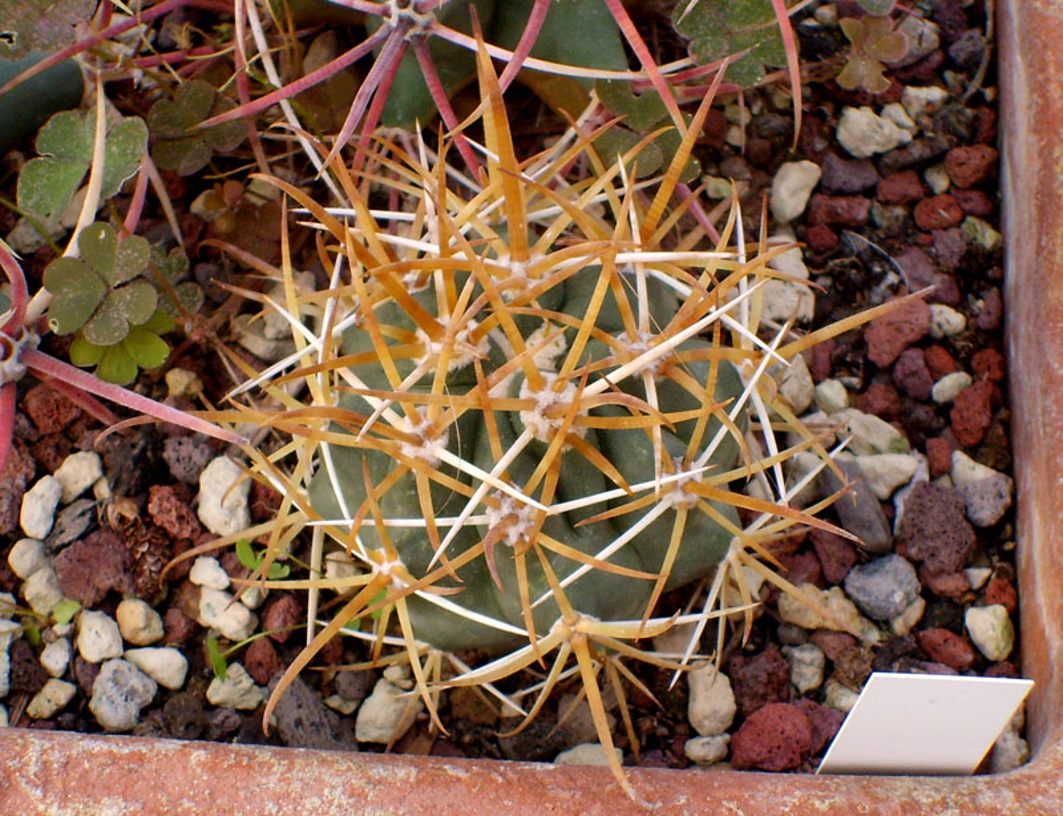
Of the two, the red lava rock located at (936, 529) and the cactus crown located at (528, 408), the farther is the red lava rock.
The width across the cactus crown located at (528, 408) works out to 11.0 centimeters.
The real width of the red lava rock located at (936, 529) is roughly 1.3 centimeters.
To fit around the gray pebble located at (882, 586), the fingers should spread 1.1 centimeters.
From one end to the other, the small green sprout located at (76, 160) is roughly 2.5 centimeters.
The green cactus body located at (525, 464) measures 6.3 centimeters across.
